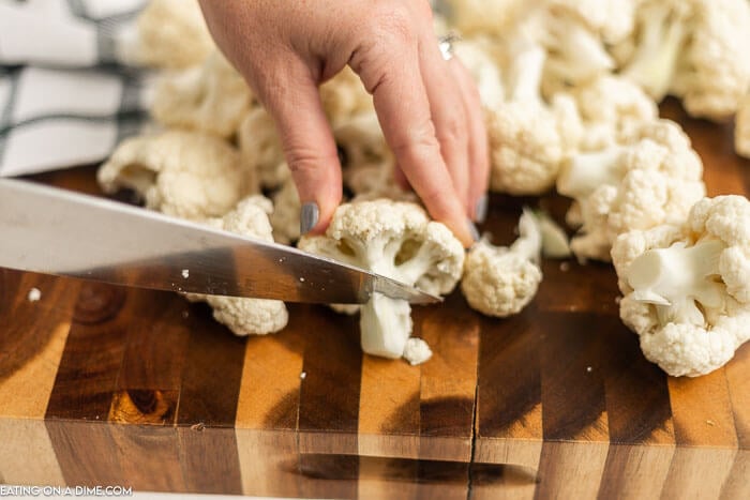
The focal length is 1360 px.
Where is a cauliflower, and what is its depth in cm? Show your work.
Pixel: (394, 259)
Edge pixels: (373, 201), (403, 353)
Size in pixels = √((403 - 373)² + (353 - 201)²) = 155 px
Actual size ≈ 5.7 cm
Distance = focal length · actual size / size in pixels = 1360 · 5.7 / 155 = 50.0 cm
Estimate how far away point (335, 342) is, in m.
0.512
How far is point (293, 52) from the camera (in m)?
0.500
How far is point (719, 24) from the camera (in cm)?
56.4
